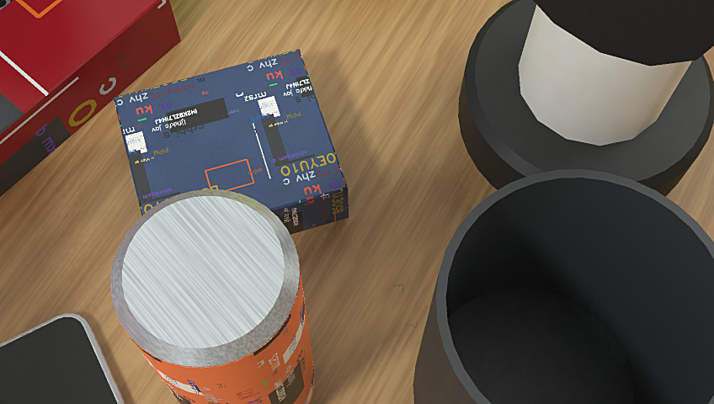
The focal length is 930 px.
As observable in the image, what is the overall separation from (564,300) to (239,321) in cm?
18.4

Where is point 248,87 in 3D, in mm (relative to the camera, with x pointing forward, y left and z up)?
(402, 47, 49)

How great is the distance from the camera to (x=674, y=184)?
0.399 metres

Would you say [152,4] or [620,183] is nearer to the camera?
[620,183]

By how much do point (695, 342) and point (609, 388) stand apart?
7.4cm

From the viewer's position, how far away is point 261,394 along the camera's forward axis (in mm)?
294

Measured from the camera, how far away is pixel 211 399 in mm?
287

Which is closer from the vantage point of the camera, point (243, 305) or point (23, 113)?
point (243, 305)

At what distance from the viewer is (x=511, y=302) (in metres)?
0.391

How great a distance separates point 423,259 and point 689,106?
130 millimetres

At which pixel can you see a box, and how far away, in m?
[237,140], 0.391 m

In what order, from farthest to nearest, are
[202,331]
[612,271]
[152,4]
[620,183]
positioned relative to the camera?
[152,4] → [612,271] → [620,183] → [202,331]

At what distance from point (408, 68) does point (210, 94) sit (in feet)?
0.326

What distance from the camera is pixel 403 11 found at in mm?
457

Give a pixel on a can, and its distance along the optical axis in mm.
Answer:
(216, 300), 254 mm

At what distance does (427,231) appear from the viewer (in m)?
0.408

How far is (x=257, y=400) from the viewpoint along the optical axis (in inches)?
11.74

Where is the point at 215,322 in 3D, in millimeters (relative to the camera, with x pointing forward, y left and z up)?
(252, 38, -33)

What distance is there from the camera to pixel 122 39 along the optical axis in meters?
0.410
